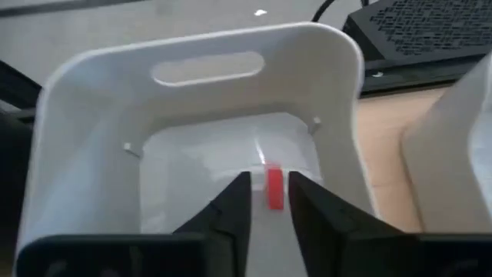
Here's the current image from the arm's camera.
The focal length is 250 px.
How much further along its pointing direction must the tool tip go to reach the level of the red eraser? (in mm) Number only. 44
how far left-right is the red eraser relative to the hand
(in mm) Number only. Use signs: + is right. +6
